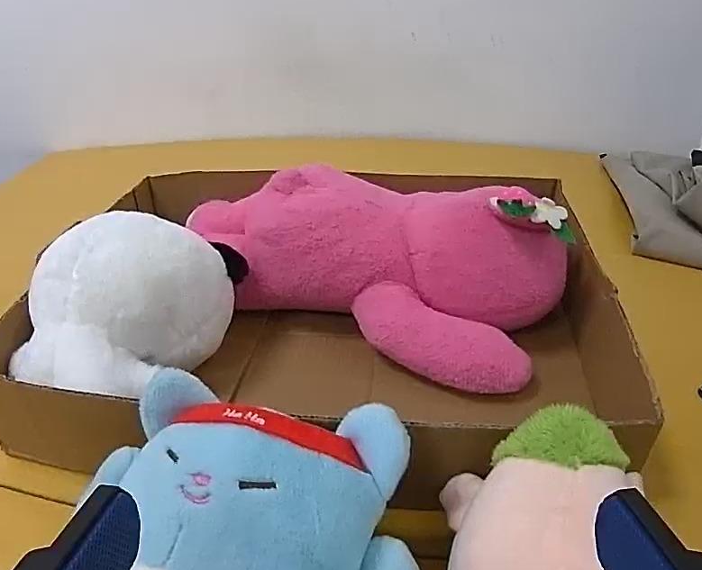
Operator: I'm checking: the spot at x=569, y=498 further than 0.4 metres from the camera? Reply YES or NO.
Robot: NO
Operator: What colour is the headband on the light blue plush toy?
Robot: The headband is red.
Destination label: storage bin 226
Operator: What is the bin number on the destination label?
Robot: The bin number is 226.
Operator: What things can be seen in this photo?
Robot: There are four plush toys, a cardboard box, some folded grey-beige fabric, a yellow table and parts of a gripper.
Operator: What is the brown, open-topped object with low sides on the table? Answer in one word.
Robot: Box
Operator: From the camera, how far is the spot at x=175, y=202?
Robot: approximately 0.590 metres
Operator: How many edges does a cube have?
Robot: Twelve edges
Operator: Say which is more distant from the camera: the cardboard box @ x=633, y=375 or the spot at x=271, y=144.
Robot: the spot at x=271, y=144
